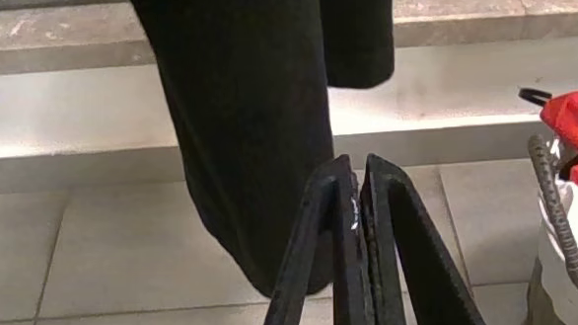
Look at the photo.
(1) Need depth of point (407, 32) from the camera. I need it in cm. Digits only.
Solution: 85.6
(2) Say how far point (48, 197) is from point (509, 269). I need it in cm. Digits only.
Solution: 68.5
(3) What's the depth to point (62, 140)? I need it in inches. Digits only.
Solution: 38.8
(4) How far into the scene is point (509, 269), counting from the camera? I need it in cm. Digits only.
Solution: 88.8
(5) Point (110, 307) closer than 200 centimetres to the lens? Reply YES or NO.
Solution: YES
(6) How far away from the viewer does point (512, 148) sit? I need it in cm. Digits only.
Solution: 101.2
